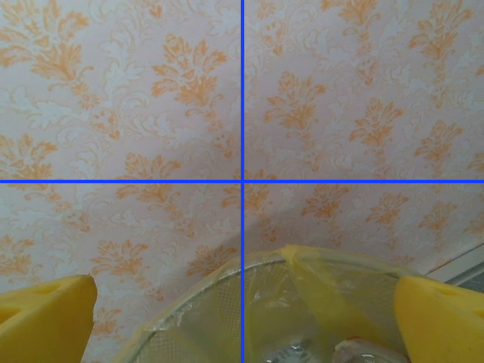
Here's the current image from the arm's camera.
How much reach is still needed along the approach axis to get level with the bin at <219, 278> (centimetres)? approx. 10.0cm
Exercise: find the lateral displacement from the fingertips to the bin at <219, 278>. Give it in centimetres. 2.0cm left
